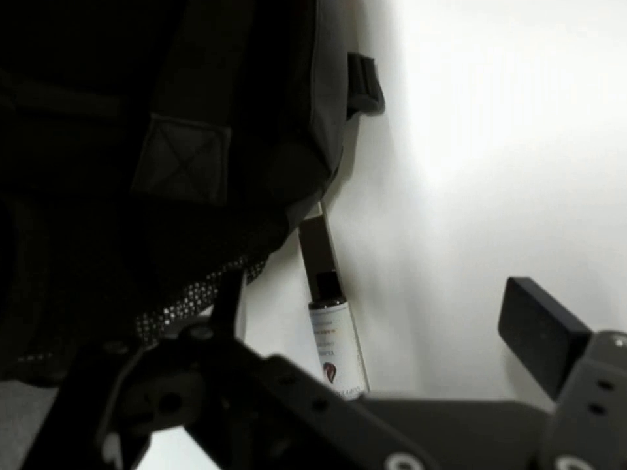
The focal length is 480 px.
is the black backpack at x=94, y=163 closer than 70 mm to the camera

No

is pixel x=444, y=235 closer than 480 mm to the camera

Yes

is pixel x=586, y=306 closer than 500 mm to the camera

Yes

